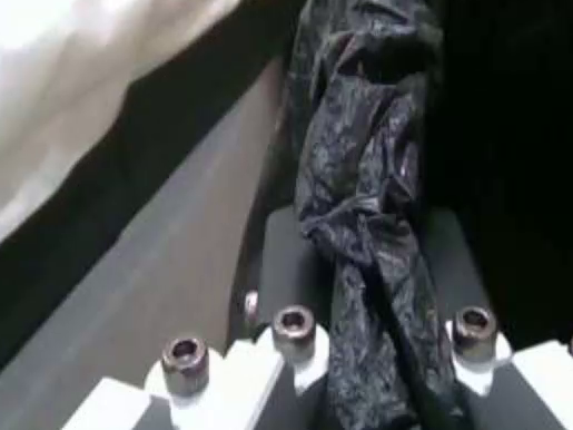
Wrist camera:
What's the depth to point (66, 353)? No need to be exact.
448 millimetres
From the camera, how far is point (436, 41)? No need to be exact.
114 millimetres
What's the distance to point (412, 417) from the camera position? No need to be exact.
90 millimetres
